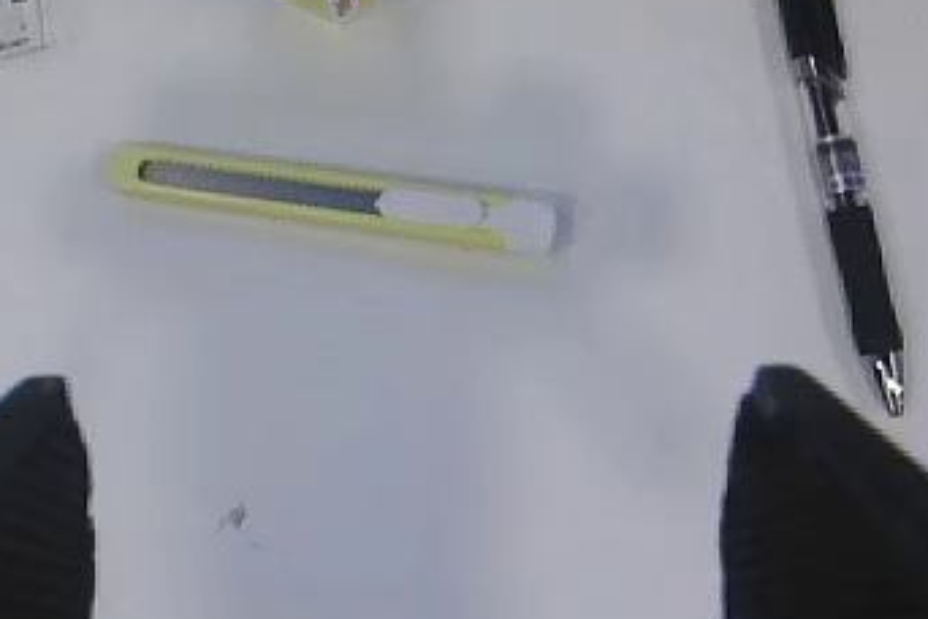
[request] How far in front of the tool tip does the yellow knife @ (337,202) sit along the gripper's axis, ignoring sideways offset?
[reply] 228 mm
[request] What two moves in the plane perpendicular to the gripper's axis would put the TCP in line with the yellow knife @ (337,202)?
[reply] Left by 12 mm, down by 97 mm
